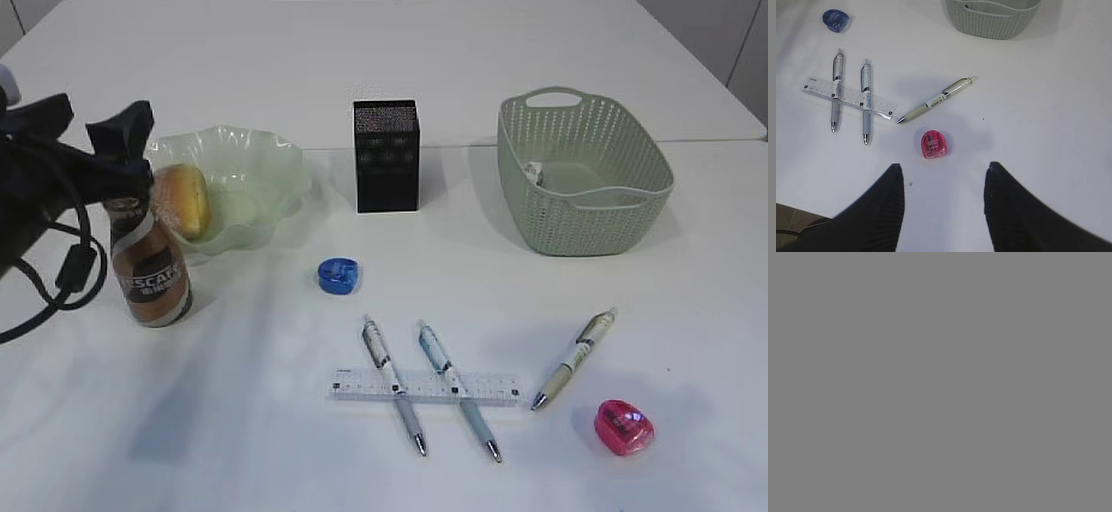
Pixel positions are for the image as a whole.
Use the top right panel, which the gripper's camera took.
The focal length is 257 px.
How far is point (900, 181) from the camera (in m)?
0.103
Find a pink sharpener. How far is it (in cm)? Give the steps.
Pixel: (933, 144)
Edge pixels: (932, 130), (936, 158)
Size in the image = sqrt((936 - 932)^2 + (158 - 130)^2) = 28 px
Actual size: about 4.1 cm
Depth = focal length * actual size / size in the image = 257 * 4.1 / 28 = 37.6 cm
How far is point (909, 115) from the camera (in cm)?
40.5
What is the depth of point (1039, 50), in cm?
44.0
